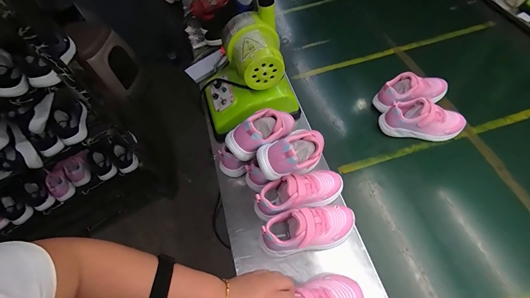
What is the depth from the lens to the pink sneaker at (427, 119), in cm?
67.1
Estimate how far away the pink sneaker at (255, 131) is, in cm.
56.9
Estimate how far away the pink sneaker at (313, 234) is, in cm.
53.3
